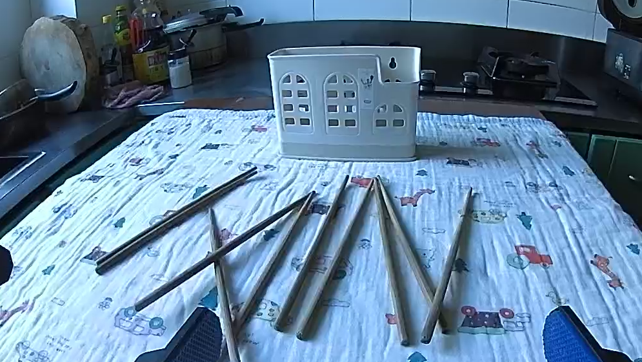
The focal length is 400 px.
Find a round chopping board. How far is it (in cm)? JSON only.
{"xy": [59, 52], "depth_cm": 76.0}
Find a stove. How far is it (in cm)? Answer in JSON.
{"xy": [500, 75], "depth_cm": 99.7}
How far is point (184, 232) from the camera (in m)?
0.382
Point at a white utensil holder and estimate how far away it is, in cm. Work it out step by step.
Pixel: (346, 102)
Endpoints: (273, 103), (417, 103)
Span in the image = 417 - 273 = 144 px
Actual span: about 18.8 cm
Depth = focal length * actual span / span in the image = 400 * 18.8 / 144 = 52.2 cm
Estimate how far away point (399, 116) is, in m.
0.500
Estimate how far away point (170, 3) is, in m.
1.230
